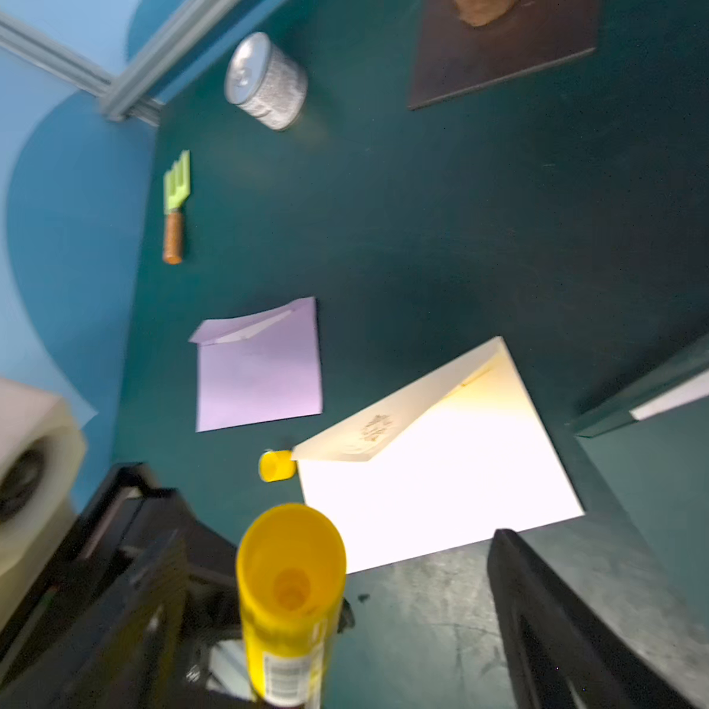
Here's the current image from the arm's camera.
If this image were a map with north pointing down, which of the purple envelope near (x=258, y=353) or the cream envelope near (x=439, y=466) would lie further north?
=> the cream envelope
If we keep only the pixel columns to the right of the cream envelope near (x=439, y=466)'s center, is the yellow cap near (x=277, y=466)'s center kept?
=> no
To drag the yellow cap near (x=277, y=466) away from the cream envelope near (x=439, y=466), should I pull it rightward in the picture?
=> no
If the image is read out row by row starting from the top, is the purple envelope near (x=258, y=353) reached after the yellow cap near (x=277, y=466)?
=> no
